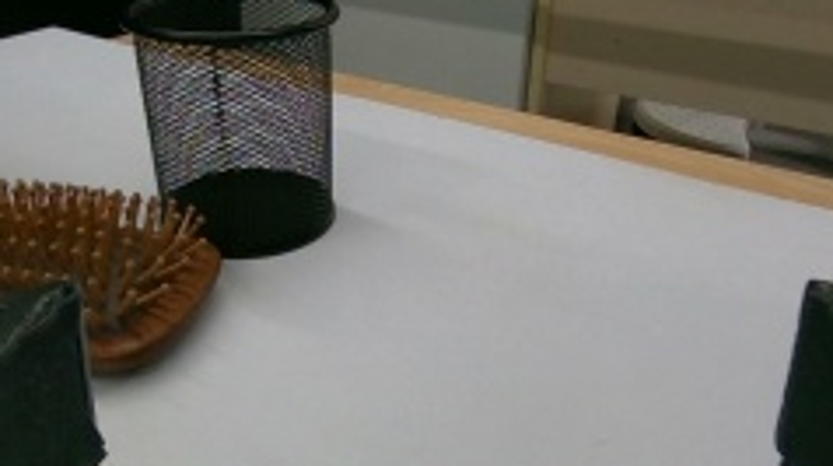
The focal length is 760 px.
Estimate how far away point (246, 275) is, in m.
0.320
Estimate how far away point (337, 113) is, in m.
0.494
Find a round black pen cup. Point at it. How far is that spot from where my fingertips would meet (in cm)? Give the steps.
Where the fingertips would meet: at (425, 306), depth ≈ 11.2 cm
Round black pen cup: at (236, 117), depth ≈ 30.5 cm
Forward = object depth - fingertip depth = 30.5 - 11.2 = 19.3 cm
Right of the fingertips ≈ -6.0 cm
Down from the fingertips ≈ -6.4 cm
Straight-line distance = √(forward² + right² + down²) = √(19.3² + (-6.0)² + (-6.4)²) = 21.2 cm
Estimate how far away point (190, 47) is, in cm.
29.1
